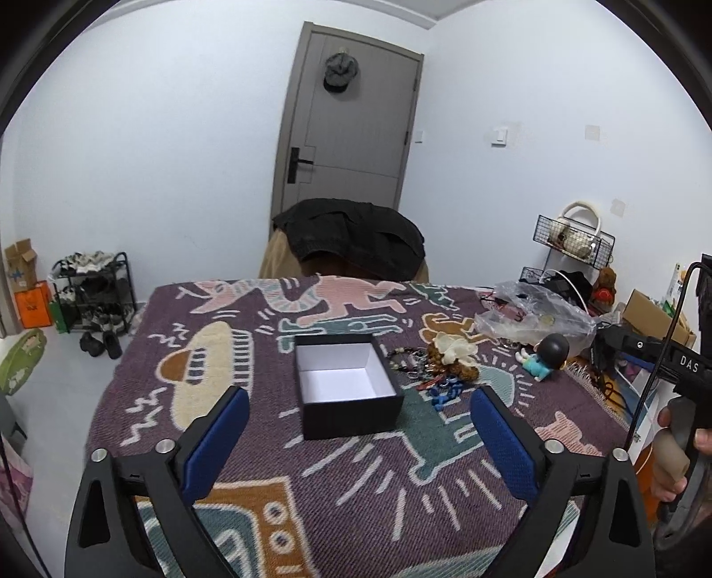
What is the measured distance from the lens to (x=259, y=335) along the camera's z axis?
0.414 metres

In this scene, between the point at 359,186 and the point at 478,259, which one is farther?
the point at 359,186

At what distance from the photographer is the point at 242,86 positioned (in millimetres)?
1114

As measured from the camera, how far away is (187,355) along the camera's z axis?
1.100ft

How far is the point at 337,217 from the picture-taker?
0.777 meters

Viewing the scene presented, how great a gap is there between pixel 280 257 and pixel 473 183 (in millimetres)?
1029

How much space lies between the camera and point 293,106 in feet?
4.217

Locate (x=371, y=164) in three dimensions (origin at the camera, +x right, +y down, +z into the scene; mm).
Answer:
(87, -971, 1659)

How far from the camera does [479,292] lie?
716 mm

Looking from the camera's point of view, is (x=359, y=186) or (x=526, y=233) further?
(x=359, y=186)

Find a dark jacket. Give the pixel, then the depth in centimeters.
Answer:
(352, 238), 81.0 centimeters

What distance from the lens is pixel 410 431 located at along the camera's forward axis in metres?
0.293

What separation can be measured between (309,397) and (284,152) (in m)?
1.583

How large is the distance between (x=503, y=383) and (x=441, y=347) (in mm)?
135

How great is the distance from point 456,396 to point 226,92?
1.838 meters

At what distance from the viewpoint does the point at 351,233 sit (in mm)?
807

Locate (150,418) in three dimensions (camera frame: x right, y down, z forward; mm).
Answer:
(-236, 124, 226)

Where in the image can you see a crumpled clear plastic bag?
(534, 318)

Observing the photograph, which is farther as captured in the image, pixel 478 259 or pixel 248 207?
pixel 248 207
